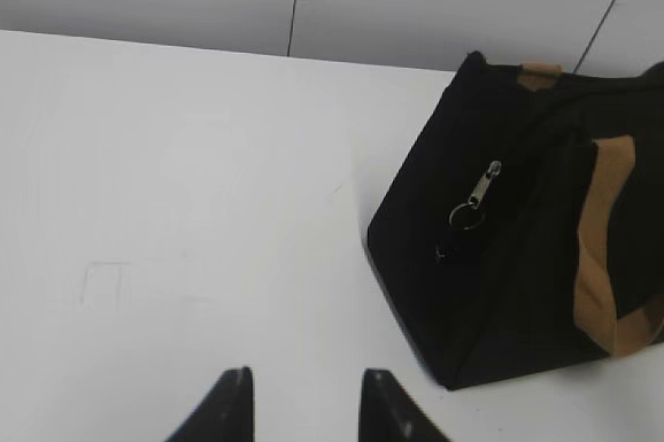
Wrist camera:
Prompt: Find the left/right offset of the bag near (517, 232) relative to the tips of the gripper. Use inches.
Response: Right: 4.8in

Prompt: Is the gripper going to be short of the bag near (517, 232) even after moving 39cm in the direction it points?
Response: No

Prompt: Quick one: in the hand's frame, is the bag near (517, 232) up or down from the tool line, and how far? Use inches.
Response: Down: 1.1in

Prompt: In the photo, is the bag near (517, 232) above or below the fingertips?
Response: Above

